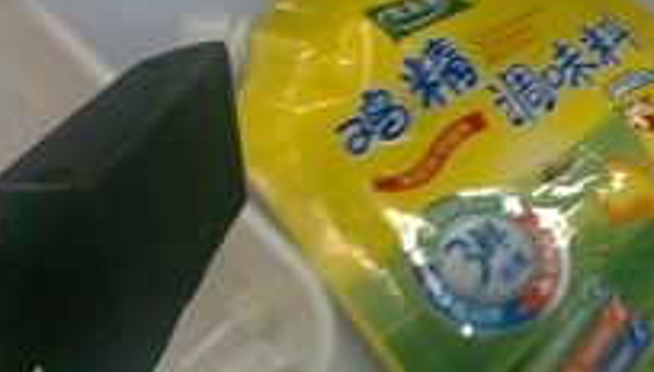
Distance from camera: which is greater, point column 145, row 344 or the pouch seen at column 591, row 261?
the pouch seen at column 591, row 261

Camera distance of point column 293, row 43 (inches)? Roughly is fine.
9 in

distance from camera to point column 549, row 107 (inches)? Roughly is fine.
8 in

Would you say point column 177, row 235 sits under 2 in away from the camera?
no

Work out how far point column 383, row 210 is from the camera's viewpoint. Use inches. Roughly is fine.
7 in

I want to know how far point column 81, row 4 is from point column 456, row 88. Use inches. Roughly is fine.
5 in

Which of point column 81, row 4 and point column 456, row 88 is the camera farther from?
point column 81, row 4

